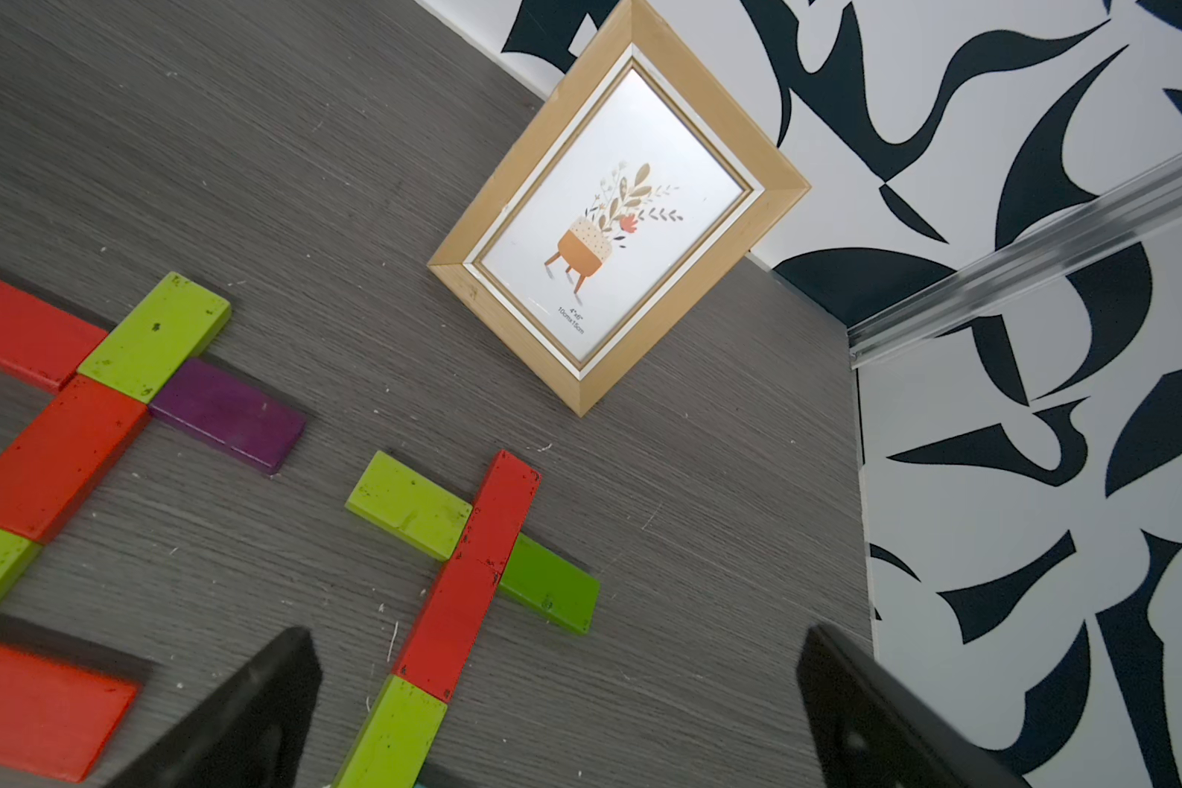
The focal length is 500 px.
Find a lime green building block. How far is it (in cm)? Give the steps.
Position in the image: (383, 762)
Endpoints: (357, 739), (418, 770)
Size in the image = √((418 − 357)² + (770 − 739)²) = 68 px
Actual size ≈ 3.0 cm
Depth = focal length × actual size ÷ size in the image = 500 × 3.0 ÷ 68 = 22.1 cm
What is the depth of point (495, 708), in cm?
25.8
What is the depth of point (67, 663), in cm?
18.6
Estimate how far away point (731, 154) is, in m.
0.282
